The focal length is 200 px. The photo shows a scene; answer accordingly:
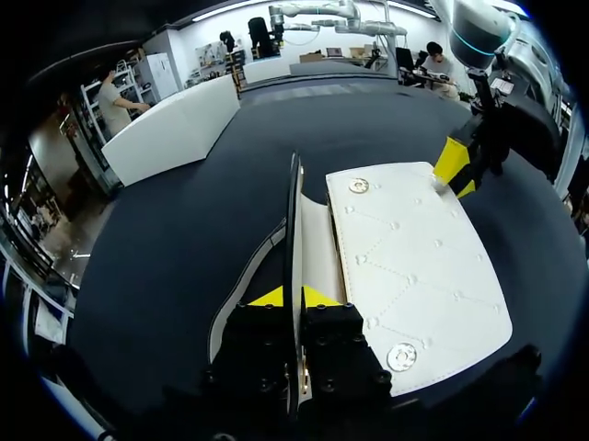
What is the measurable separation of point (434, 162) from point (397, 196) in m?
0.21

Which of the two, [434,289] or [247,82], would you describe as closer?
[434,289]

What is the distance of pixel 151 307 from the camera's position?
176 millimetres

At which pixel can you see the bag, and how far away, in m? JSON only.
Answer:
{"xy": [415, 267], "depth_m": 0.116}

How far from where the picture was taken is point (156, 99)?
268.7cm

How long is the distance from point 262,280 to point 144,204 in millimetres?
328

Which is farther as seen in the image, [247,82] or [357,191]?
[247,82]

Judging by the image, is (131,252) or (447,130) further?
(447,130)

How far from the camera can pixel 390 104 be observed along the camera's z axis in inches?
19.82

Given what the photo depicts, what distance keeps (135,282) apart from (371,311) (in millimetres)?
296

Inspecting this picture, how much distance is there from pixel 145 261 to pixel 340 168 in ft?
1.09

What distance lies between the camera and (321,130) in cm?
39.2

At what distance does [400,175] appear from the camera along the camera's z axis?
0.589 feet

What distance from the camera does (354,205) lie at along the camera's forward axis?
0.17 m

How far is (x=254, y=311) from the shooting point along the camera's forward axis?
86mm

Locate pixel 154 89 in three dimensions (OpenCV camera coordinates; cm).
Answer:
(-287.4, -266.4, 252.9)

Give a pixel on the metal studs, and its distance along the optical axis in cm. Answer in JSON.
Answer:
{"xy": [401, 357], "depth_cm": 8.1}

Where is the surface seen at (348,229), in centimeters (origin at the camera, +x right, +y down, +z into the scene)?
(4.2, 0.8, 14.8)

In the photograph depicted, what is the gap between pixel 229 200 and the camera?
0.28m
